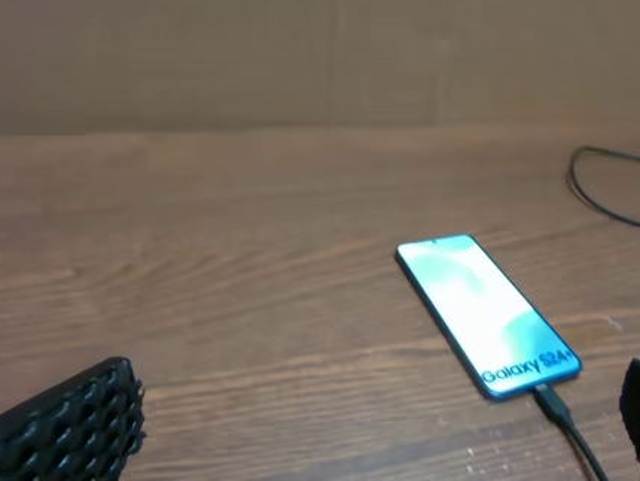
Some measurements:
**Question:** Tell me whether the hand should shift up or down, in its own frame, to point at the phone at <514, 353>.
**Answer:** down

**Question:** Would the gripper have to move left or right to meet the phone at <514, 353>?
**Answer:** right

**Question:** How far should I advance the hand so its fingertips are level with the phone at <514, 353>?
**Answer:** approximately 18 cm

